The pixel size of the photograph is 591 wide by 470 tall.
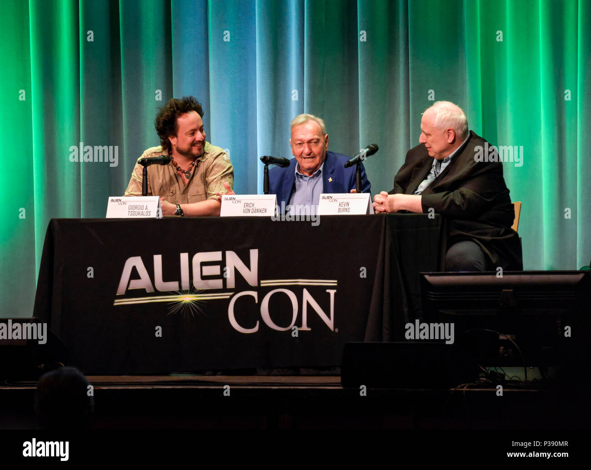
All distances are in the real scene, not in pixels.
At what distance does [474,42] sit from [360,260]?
3907mm

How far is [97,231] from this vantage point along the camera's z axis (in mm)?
5559

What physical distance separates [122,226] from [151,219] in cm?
13

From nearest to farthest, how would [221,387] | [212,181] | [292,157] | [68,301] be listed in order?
1. [221,387]
2. [68,301]
3. [212,181]
4. [292,157]

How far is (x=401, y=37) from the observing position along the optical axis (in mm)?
9078

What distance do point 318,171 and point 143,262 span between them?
91.2 inches

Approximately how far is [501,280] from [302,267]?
39.7 inches

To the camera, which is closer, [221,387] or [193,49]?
[221,387]

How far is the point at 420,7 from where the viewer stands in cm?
903

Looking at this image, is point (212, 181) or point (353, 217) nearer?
point (353, 217)

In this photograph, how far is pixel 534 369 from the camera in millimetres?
6684

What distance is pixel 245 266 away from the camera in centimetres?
547

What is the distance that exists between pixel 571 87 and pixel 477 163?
2.88 meters

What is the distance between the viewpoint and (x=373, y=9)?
9.06 metres

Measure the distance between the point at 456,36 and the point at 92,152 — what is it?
2.63 meters

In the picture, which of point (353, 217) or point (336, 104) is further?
point (336, 104)

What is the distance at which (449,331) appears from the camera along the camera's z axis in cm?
475

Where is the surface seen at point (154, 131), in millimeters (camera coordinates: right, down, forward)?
(-981, -719, 9133)

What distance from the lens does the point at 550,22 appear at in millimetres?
8875

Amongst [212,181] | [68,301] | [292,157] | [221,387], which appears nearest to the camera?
[221,387]

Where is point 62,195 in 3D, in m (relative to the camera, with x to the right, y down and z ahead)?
(-1.63, -0.28, 9.20)

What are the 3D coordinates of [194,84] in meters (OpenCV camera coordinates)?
(-0.70, -1.04, 9.12)
